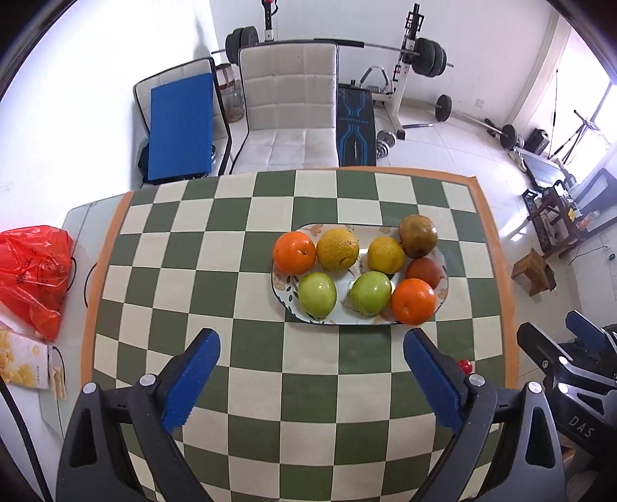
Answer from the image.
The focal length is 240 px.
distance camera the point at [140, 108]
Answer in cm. I'd estimate 71.4 centimetres.
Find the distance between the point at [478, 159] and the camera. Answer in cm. Roughly 154.8 centimetres.
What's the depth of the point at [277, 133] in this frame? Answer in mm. Roughly 947 millimetres.
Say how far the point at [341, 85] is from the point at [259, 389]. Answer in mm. The distance is about 2090 millimetres.
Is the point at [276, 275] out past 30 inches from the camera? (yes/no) no
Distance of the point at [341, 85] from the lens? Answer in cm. Looks like 154.5 centimetres.
